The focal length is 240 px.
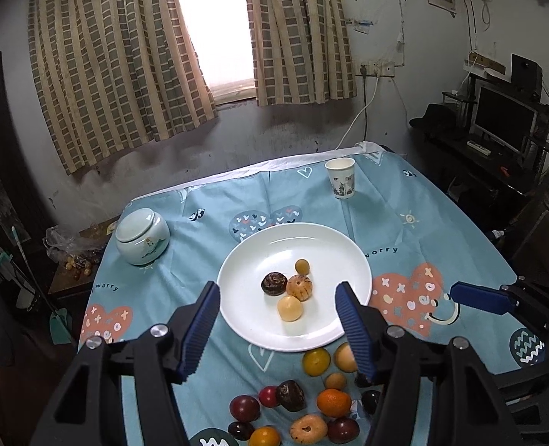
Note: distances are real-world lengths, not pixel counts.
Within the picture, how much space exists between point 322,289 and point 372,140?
1.13 m

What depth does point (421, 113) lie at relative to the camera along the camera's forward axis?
113.2 centimetres

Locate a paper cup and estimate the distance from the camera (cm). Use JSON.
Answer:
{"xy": [341, 178], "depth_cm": 52.0}

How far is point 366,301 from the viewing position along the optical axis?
1.038 feet

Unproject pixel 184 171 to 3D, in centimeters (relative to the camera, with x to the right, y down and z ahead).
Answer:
(-46.9, -26.8, 115.2)

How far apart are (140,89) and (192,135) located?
14.15 inches

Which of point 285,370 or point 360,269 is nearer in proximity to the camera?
point 285,370

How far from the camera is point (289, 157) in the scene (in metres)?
0.72

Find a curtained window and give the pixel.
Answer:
(215,30)

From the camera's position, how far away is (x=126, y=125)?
2.694 feet

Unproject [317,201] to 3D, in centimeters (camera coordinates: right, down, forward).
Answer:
(10.3, -5.2, 55.8)

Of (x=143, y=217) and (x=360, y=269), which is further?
(x=143, y=217)

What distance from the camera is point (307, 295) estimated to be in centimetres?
35.2

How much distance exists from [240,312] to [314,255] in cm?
17.0

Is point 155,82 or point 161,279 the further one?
point 155,82

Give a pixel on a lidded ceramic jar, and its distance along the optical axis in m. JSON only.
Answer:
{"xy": [142, 236], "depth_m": 0.449}

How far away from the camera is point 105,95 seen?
77.1 cm

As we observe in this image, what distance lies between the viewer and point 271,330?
1.097 ft

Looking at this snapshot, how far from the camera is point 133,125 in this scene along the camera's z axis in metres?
0.83

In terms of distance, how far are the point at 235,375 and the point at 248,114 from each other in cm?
105.6
